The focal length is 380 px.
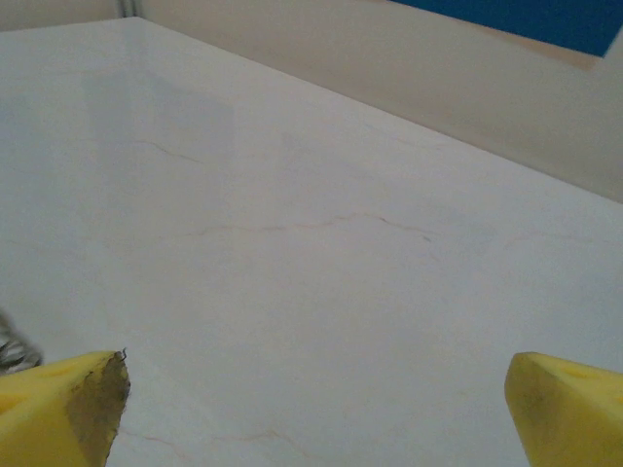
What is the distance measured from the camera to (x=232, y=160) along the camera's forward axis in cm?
39.5

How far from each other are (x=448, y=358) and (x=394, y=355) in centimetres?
3.6

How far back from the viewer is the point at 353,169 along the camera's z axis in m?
0.413

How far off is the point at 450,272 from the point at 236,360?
0.184m

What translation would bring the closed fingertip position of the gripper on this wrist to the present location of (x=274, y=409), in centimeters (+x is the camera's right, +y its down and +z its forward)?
(-2.1, 6.3, 11.5)

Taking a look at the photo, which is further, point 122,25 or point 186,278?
point 122,25

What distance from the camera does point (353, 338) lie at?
0.823ft

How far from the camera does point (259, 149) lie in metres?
0.418

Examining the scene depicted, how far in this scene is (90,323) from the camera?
0.760ft

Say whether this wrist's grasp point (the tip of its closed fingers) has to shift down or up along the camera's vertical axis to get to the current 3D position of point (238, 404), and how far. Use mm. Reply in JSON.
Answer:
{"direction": "down", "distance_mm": 60}

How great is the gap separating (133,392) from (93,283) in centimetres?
8.8

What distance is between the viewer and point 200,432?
194mm

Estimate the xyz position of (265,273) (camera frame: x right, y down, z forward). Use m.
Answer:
(-0.033, 0.030, 0.283)

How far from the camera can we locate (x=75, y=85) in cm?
47.6

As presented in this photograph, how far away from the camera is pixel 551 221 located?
1.274ft

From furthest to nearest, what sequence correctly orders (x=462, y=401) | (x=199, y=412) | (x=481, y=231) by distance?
1. (x=481, y=231)
2. (x=462, y=401)
3. (x=199, y=412)

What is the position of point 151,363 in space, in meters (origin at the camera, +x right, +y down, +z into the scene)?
(-0.091, 0.075, 0.219)

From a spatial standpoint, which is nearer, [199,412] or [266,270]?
[199,412]

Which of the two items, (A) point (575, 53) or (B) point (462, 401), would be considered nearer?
(B) point (462, 401)

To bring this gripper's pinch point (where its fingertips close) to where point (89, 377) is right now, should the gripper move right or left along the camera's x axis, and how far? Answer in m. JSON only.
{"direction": "left", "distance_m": 0.048}

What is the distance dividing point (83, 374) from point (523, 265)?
0.342 meters

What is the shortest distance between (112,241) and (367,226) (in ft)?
0.681

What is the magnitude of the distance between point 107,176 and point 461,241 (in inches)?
12.82

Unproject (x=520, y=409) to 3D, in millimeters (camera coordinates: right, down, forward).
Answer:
(49, 41, 89)

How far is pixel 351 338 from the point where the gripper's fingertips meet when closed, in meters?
0.163

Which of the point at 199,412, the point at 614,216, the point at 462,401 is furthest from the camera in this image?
the point at 614,216

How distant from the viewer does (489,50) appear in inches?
18.43
